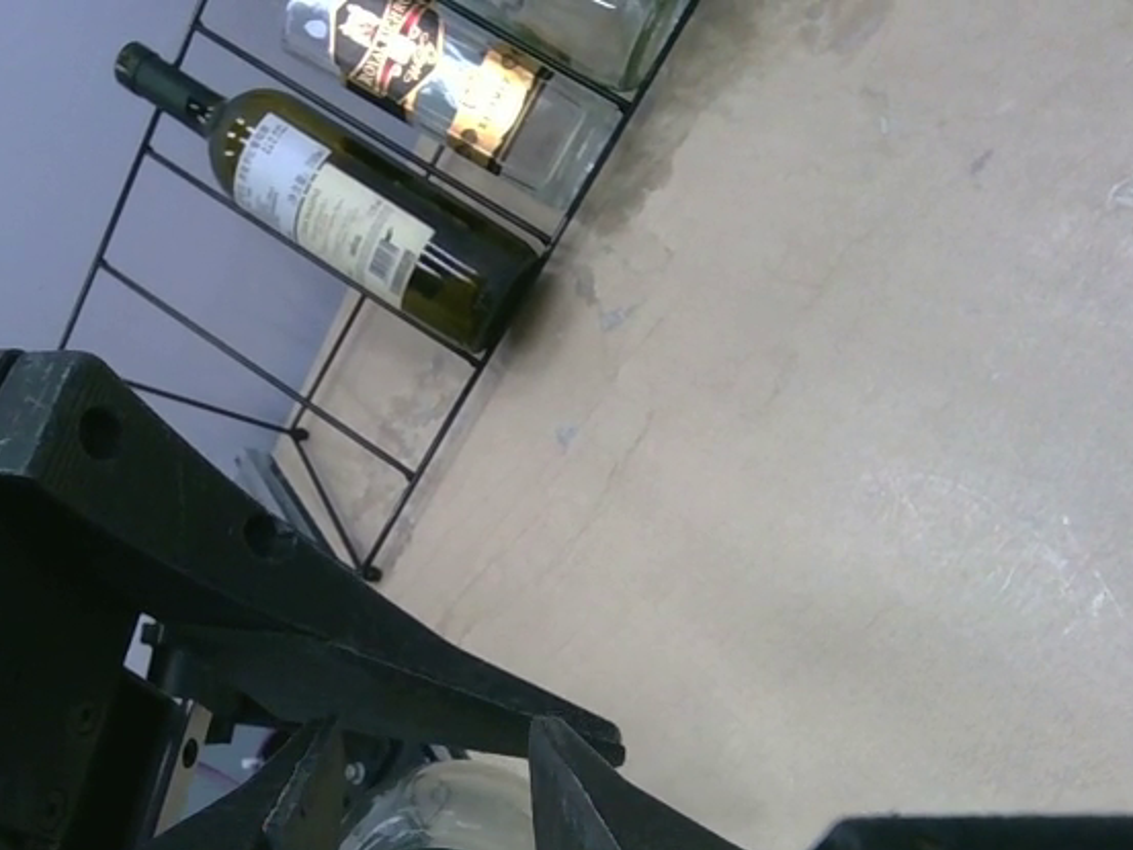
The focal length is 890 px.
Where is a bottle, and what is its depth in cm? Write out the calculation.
Position in the image: (394, 234)
Endpoints: (117, 57), (515, 310)
Apparent span = sqrt((515 - 117)^2 + (310 - 57)^2) = 472 px
Physical span ≈ 29.6 cm
Distance = focal length * physical span / apparent span = 890 * 29.6 / 472 = 55.8 cm
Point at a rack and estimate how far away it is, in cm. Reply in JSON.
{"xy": [365, 547], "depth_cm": 64.8}
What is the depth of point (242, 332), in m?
0.79
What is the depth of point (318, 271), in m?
0.79
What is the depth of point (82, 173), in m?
0.68
